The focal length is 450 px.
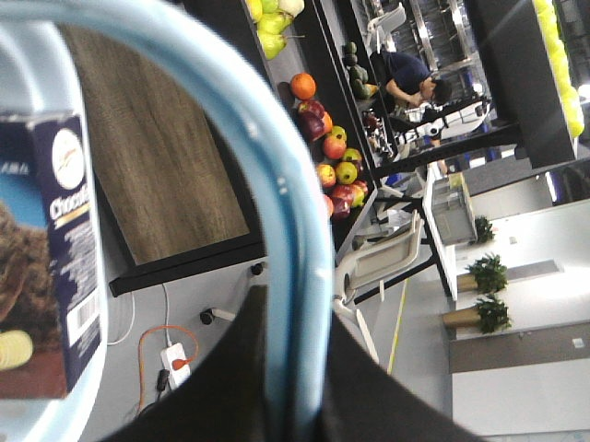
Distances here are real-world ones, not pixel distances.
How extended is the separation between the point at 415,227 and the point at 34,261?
156.6 cm

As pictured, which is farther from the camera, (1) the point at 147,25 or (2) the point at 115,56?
(2) the point at 115,56

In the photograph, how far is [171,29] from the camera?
0.247 ft

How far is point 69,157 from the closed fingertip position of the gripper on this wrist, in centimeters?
13.6

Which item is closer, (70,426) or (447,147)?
(70,426)

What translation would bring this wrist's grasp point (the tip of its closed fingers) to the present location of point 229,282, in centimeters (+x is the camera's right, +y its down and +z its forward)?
(-24.8, 33.9, 193.2)

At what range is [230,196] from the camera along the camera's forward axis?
125.3 centimetres

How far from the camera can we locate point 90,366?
222 mm

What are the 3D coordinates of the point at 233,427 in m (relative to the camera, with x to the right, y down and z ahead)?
(-0.007, 0.030, 0.061)

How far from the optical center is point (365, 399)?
0.222 ft

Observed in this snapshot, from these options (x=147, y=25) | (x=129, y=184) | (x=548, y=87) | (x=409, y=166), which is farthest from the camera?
(x=409, y=166)

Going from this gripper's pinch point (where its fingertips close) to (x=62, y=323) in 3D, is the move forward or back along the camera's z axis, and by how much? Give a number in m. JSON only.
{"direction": "forward", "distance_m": 0.080}

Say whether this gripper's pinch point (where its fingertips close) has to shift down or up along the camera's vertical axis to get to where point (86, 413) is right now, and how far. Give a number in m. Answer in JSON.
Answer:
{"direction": "down", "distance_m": 0.070}

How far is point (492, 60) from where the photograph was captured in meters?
1.345

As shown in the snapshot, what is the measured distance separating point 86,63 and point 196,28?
4.442 feet

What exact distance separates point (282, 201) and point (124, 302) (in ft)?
5.057

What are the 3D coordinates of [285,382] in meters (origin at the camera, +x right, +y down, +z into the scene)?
(0.000, 0.037, 0.092)

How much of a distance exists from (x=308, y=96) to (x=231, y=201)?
0.396m

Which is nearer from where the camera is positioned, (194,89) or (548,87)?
(194,89)

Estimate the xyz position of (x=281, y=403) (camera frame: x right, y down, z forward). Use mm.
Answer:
(0, 39, 87)

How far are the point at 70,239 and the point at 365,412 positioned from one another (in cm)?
17.9

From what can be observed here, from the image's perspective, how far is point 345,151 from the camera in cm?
148.0

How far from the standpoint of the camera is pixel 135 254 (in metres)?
1.428

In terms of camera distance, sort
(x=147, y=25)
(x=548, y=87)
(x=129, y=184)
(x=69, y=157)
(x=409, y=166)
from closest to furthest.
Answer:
(x=147, y=25)
(x=69, y=157)
(x=548, y=87)
(x=129, y=184)
(x=409, y=166)

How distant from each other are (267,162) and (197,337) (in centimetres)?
180.1

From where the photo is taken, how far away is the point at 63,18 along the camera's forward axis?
0.260 ft

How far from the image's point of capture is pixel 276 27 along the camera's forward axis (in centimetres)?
130.6
